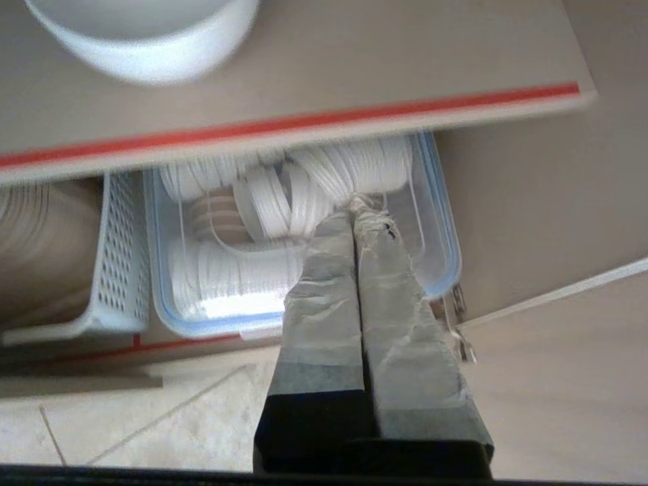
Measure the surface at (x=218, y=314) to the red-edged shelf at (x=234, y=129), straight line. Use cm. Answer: 21.6 cm.
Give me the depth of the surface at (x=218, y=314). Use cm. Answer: 40.6 cm.
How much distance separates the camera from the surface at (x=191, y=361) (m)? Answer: 0.586 m.
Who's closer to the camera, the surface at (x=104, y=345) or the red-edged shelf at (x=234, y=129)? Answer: The red-edged shelf at (x=234, y=129).
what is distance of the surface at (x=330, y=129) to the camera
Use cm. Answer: 24.6 cm.
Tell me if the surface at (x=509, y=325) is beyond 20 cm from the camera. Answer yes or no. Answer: Yes.
